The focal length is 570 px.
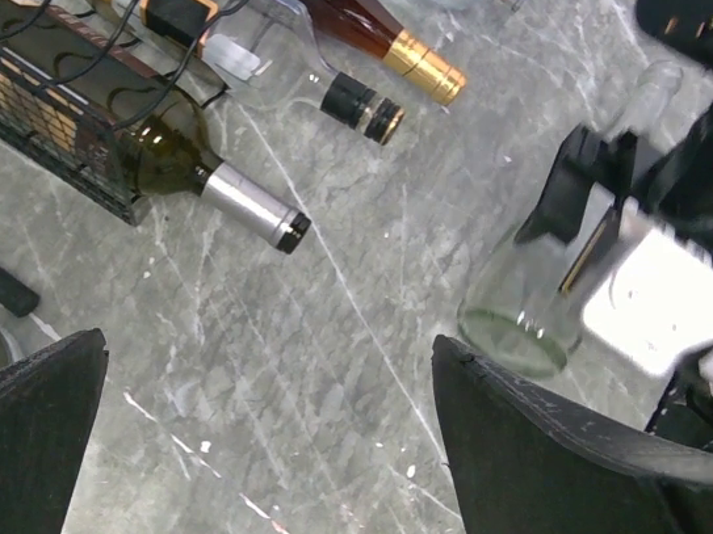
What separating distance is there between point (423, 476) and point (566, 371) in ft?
0.471

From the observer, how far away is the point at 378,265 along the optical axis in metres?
0.431

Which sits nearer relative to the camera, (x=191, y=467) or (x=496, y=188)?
(x=191, y=467)

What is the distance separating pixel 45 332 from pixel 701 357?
0.353 metres

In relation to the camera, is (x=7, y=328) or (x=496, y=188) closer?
(x=7, y=328)

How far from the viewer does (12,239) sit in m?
0.354

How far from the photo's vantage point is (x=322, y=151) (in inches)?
17.45

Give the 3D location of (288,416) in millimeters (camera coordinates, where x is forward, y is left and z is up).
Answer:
(380, 47, -101)

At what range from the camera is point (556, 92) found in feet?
1.744

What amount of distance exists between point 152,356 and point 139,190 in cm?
10.9

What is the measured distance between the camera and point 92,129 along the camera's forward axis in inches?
11.47

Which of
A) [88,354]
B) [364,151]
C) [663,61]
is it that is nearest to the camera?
[88,354]

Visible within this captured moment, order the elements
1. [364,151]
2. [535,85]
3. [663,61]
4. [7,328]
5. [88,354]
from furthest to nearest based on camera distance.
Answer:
1. [663,61]
2. [535,85]
3. [364,151]
4. [7,328]
5. [88,354]

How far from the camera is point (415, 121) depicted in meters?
0.478

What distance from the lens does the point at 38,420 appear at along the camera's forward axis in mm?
103

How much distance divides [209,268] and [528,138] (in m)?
0.297

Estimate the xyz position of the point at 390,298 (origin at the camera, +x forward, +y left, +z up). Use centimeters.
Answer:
(42.7, -2.4, -2.4)

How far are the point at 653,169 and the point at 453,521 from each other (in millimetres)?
256

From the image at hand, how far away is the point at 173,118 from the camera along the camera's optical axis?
0.341 metres

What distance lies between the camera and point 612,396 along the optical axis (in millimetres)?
462

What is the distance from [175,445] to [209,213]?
0.162 m

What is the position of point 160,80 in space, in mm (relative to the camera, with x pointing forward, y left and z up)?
(344, 122, 116)

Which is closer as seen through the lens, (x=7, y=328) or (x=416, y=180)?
(x=7, y=328)
